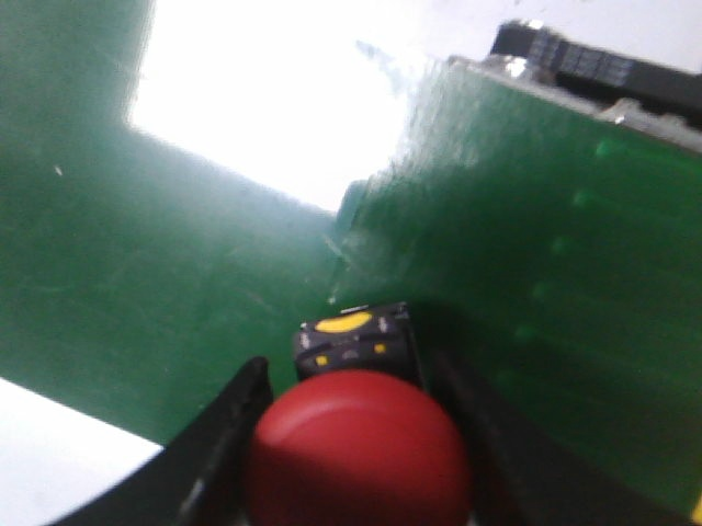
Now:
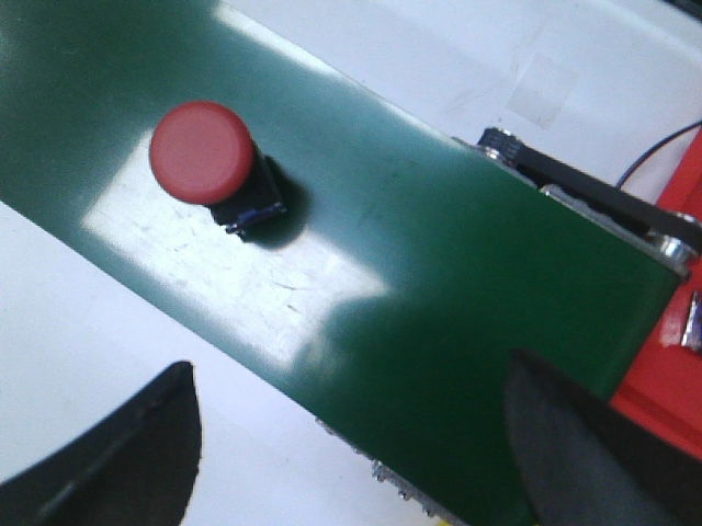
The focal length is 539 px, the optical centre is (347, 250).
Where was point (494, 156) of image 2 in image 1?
[519, 69]
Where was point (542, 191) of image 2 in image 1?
[609, 116]
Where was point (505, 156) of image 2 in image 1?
[537, 64]
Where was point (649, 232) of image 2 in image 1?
out of view
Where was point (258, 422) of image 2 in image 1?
hidden
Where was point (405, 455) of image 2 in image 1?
out of view
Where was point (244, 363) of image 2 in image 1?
hidden
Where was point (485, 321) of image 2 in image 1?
[546, 337]
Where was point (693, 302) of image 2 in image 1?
out of view
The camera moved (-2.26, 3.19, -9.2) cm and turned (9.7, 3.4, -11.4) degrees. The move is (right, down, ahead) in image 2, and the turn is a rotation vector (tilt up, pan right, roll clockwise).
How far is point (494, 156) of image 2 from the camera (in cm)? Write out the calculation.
Same point in image 1: (519, 69)
Lens distortion: small
Corrected for the turn = (519, 69) rotated by (-9.7, -3.4, 11.4) degrees = (501, 200)
Shift in y = 200 - 156 = 44 px
Pixels from centre = 200 - 250 = -50 px
Depth = (focal length · move down - pixels from centre · move ahead) / shift = (539 · 3.19 - (-50) · (-9.2)) / 44 = (1719.41 - 460) / 44 = 1259.41 / 44 = 28.6 cm
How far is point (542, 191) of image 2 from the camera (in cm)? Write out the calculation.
Same point in image 1: (609, 116)
Lens distortion: small
Corrected for the turn = (609, 116) rotated by (-9.7, -3.4, 11.4) degrees = (578, 260)
Shift in y = 260 - 191 = 69 px
Pixels from centre = 260 - 250 = 10 px
Depth = (focal length · move down - pixels from centre · move ahead) / shift = (539 · 3.19 - 10 · (-9.2)) / 69 = (1719.41 - (-92)) / 69 = 1811.41 / 69 = 26.3 cm
